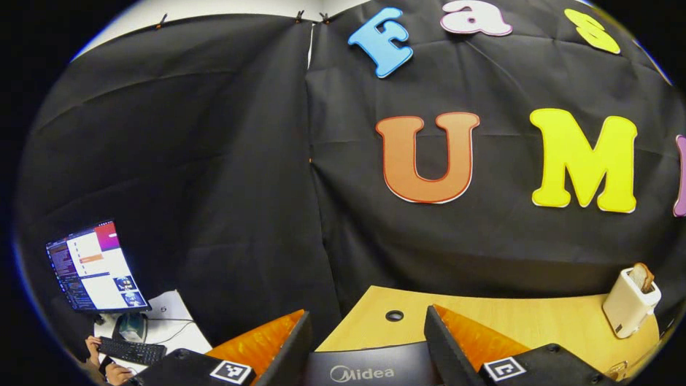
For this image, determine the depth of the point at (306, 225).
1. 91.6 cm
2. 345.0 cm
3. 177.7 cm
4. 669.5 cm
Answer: 1
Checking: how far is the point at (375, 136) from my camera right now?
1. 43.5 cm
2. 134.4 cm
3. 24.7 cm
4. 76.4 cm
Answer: 4
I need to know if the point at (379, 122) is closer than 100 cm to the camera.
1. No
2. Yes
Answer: 2
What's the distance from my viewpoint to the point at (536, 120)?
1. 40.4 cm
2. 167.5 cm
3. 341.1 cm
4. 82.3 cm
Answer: 1
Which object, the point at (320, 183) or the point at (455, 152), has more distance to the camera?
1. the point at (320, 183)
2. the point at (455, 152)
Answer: 1
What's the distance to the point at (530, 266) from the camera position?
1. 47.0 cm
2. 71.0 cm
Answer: 1
